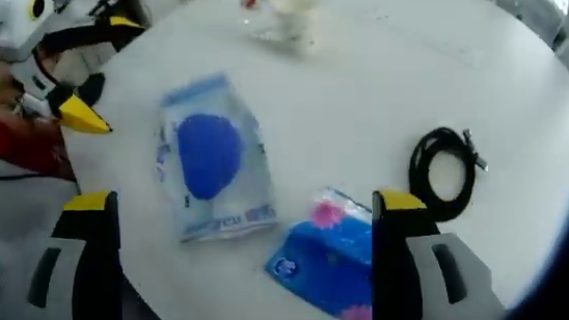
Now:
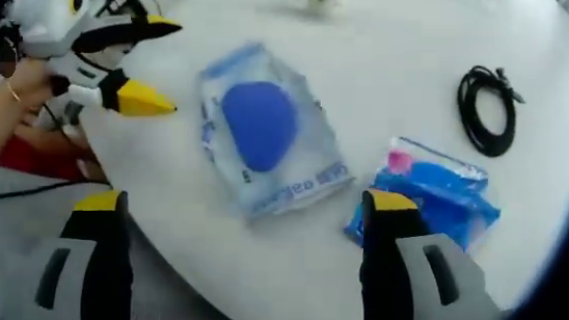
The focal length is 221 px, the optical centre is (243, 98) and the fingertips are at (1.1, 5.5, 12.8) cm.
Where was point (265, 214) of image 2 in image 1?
[193, 238]
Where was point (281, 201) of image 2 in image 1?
[209, 229]
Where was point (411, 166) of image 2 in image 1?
[338, 220]
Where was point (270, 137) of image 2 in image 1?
[213, 170]
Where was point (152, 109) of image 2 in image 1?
[91, 128]
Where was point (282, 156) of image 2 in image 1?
[221, 189]
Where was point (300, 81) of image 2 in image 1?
[251, 121]
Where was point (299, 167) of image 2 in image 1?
[233, 202]
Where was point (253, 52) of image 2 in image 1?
[216, 84]
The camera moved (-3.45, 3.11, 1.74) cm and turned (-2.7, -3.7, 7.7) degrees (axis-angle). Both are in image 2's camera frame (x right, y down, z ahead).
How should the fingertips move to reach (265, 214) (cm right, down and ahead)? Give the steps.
In image 1: (193, 238)
Lens distortion: too large to triangulate
Depth by eye ≈ 15.8 cm
Right of the camera ≈ 1.8 cm
Down from the camera ≈ 9.3 cm
From the fingertips = (right, down, depth) - fingertips = (1.8, 9.3, 15.8) - (1.1, 5.5, 12.8) = (0.7, 3.8, 3.0) cm
Between the fingers? no
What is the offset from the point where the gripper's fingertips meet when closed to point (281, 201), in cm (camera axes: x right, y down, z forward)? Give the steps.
In image 1: (209, 229)
Lens distortion: too large to triangulate
Depth by eye ≈ 16.2 cm
Right of the camera ≈ 3.1 cm
Down from the camera ≈ 8.2 cm
From the fingertips = (right, down, depth) - fingertips = (3.1, 8.2, 16.2) - (1.1, 5.5, 12.8) = (2.0, 2.7, 3.4) cm
Between the fingers? no
